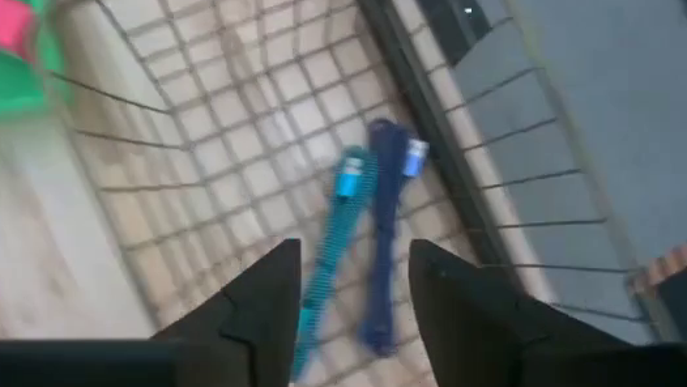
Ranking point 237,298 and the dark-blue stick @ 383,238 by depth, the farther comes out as the dark-blue stick @ 383,238.
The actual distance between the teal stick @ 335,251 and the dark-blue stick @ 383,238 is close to 38 mm.
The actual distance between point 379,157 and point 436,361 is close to 236 mm.
